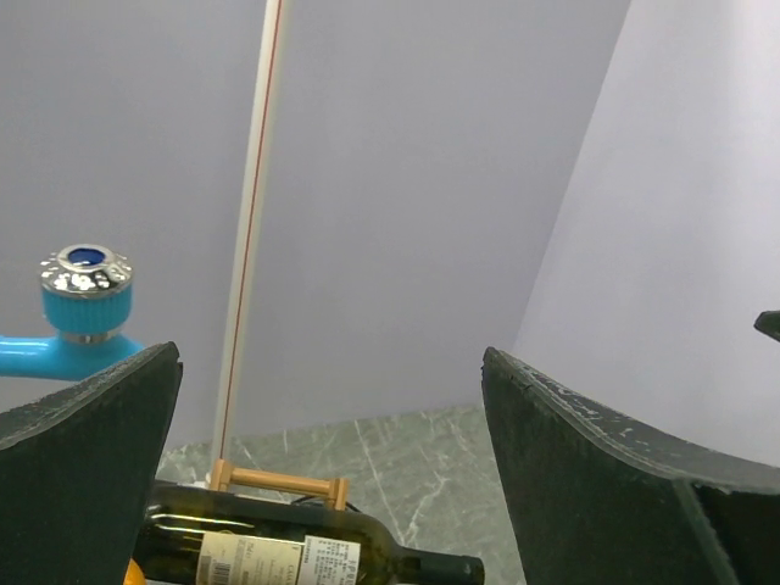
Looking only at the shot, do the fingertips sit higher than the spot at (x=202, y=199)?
no

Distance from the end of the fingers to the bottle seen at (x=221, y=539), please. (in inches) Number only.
13.0

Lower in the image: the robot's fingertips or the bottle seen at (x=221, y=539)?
the bottle seen at (x=221, y=539)

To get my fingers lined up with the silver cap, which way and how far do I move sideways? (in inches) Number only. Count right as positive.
-4.2

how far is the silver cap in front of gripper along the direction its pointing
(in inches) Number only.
2.7

